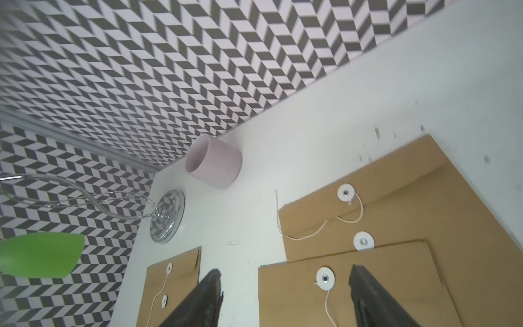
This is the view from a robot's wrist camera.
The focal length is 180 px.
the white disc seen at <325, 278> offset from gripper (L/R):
Right by 0.063 m.
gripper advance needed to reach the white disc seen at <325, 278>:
0.091 m.
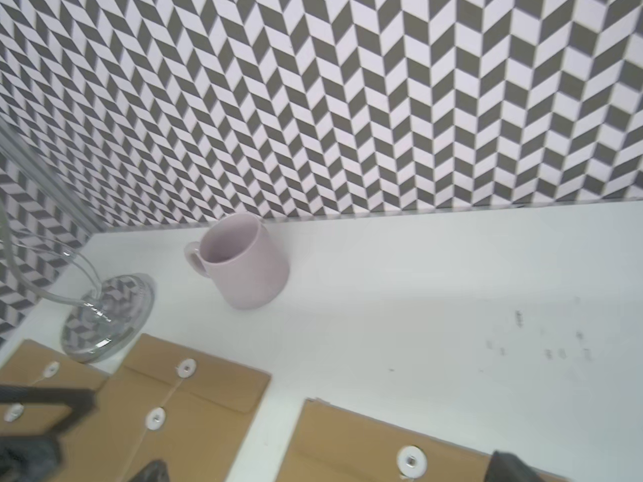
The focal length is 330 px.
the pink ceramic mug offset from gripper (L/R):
Left by 0.079 m.
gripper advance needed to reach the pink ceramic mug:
0.326 m.
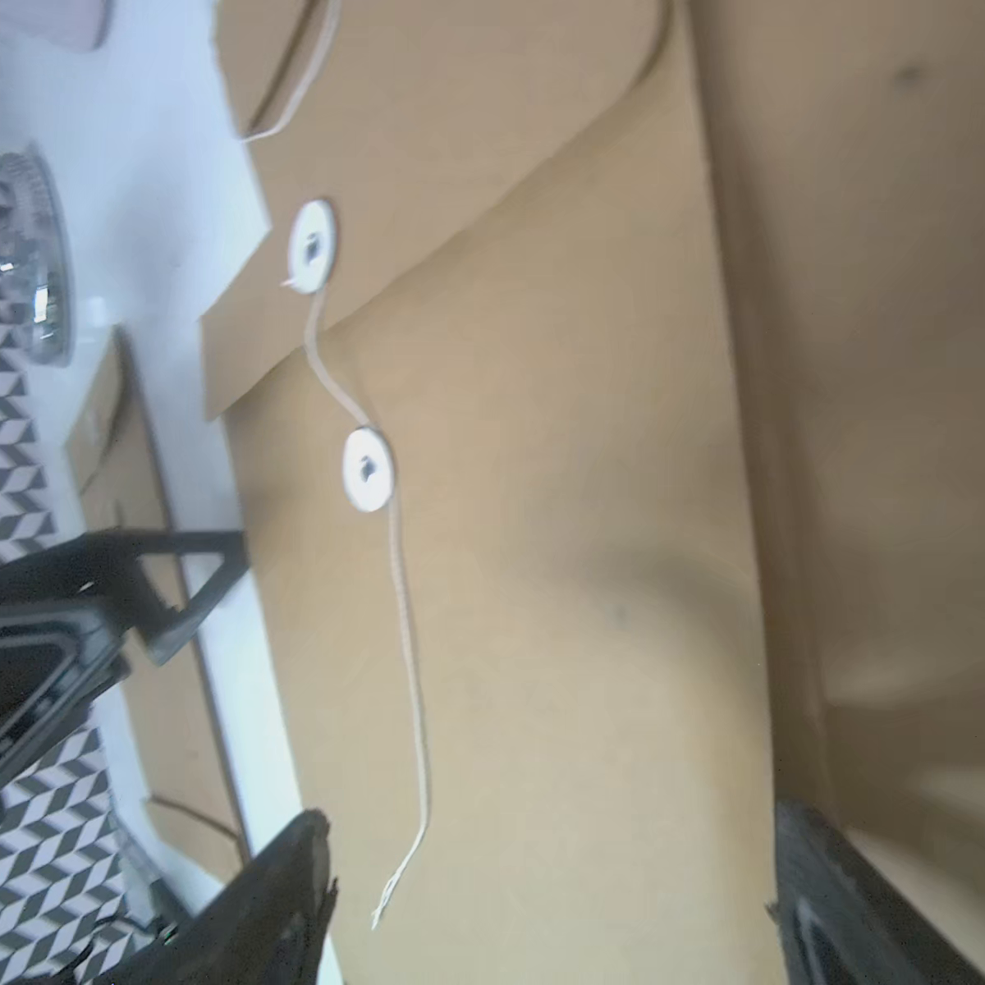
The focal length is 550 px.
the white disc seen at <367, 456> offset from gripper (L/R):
Left by 0.051 m.
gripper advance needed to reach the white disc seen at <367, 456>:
0.105 m.
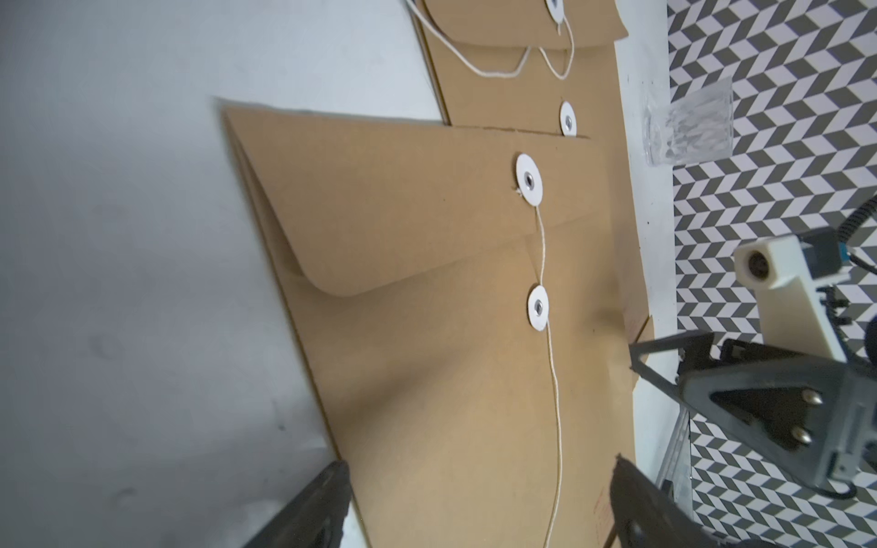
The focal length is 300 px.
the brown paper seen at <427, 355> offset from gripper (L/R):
Left by 0.015 m.
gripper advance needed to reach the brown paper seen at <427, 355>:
0.036 m.
